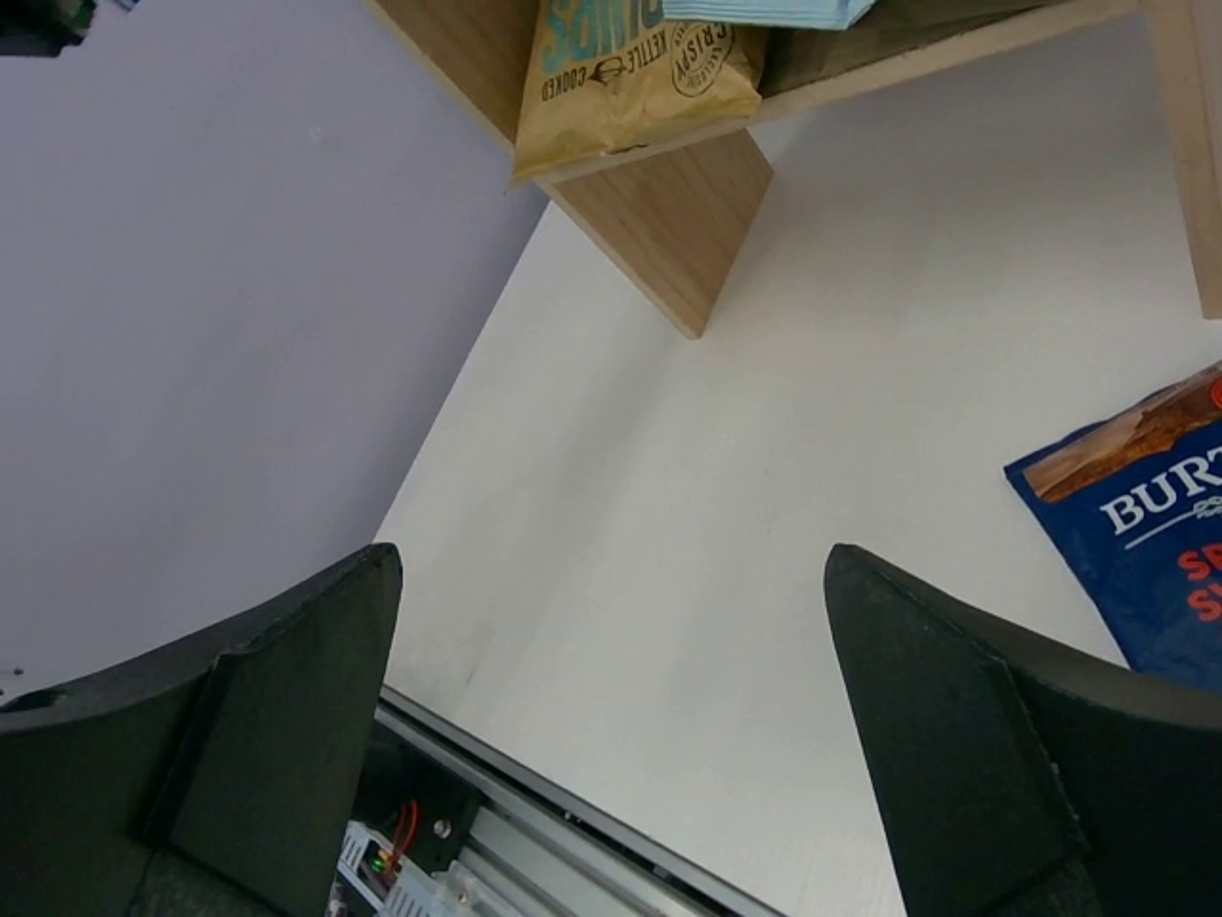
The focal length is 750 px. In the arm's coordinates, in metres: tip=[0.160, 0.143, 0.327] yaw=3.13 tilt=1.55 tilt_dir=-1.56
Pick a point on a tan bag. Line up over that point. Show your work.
Tan bag: at (621, 77)
Spot straight below the gripper: (1049, 839)
Offset right in the image ~ -0.040 m
Offset up in the image ~ 0.370 m
Image right, in the arm's axes = (cos(yaw), sin(yaw)) = (cos(3.13), sin(3.13)) = (-1.000, 0.012)
Image up, in the arm's axes = (-sin(yaw), cos(yaw)) = (-0.012, -1.000)
Move = offset right * image right + offset up * image up = -0.040 * (-1.000, 0.012) + 0.370 * (-0.012, -1.000) = (0.036, -0.370) m
Target = tip + move = (0.160, 0.143) + (0.036, -0.370) = (0.196, -0.227) m
Length of the move = sqrt(0.036**2 + (-0.370)**2) = 0.372 m
Lined up already (within 0.02 m)? 0.372 >= 0.02, so no
